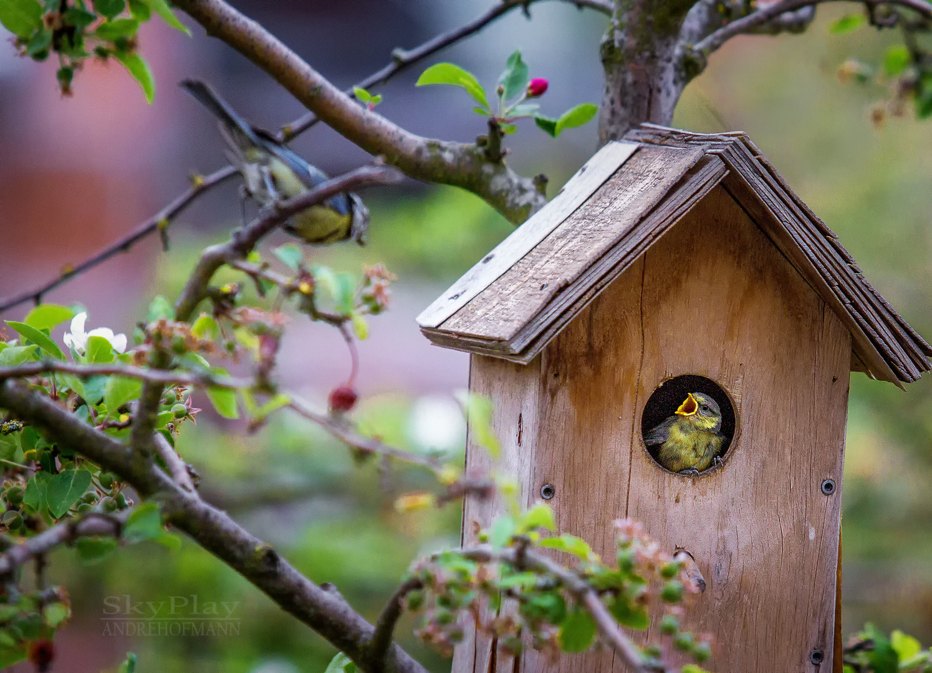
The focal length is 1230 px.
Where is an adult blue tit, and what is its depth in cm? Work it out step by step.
Location: (282, 176)
Edges: (181, 83), (360, 243)
Apparent span = √((360 - 181)² + (243 - 83)²) = 240 px
True span ≈ 10.1 cm
Distance = focal length · true span / apparent span = 1230 · 10.1 / 240 = 51.8 cm
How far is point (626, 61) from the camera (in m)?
0.480
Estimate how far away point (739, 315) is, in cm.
42.8
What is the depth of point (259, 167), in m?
0.512
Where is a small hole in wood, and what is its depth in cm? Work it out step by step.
Location: (688, 425)
Edges: (684, 475), (692, 374)
Apparent span = √((692 - 684)² + (475 - 374)²) = 101 px
True span ≈ 3.5 cm
Distance = focal length · true span / apparent span = 1230 · 3.5 / 101 = 42.6 cm
